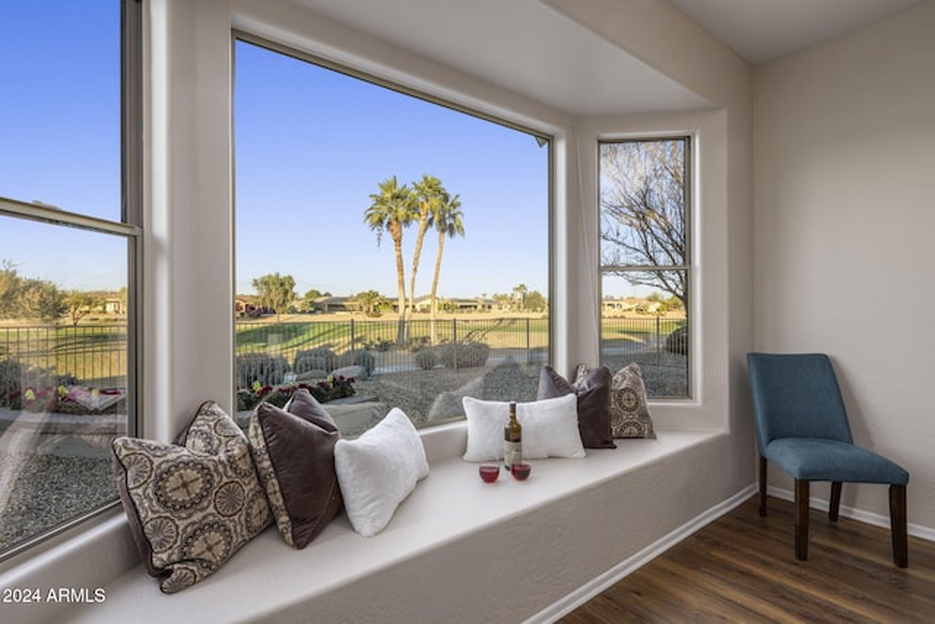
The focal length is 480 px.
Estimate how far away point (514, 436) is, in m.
2.227
